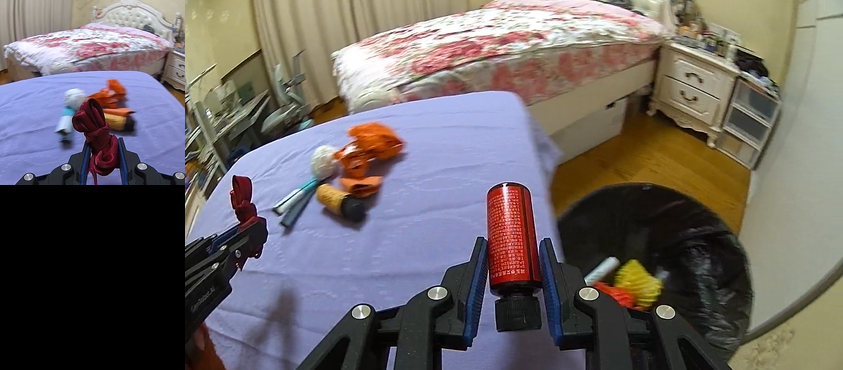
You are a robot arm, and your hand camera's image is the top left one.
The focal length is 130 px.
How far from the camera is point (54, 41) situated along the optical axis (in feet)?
3.23

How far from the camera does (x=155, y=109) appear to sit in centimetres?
24.9

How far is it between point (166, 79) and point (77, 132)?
182.0 centimetres

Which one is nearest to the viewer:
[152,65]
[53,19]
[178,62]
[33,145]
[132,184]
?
[132,184]

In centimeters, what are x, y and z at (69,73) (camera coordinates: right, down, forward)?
(-7.3, -6.0, 39.3)

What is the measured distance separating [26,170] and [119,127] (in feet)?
0.54

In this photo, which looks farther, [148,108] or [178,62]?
[178,62]

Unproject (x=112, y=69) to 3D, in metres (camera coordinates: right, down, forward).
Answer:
(0.121, -0.143, 0.754)

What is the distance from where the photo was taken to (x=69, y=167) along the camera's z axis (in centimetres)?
7.1

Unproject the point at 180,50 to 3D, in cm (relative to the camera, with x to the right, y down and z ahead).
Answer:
(124.2, -67.6, 142.1)

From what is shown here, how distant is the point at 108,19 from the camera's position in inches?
91.26

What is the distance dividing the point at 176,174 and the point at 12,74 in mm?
2110

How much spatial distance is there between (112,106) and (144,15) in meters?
2.23

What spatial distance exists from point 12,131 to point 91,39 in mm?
947

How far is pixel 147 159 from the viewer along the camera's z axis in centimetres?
15.1

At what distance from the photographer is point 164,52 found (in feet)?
4.35

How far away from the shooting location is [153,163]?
0.477 feet

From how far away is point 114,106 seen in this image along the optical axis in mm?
242

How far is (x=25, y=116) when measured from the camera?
23.3cm

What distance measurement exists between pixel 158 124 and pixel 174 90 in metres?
1.71

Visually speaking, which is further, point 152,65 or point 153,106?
point 152,65

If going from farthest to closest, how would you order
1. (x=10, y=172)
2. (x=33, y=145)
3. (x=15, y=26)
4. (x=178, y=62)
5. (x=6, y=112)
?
1. (x=15, y=26)
2. (x=178, y=62)
3. (x=6, y=112)
4. (x=33, y=145)
5. (x=10, y=172)
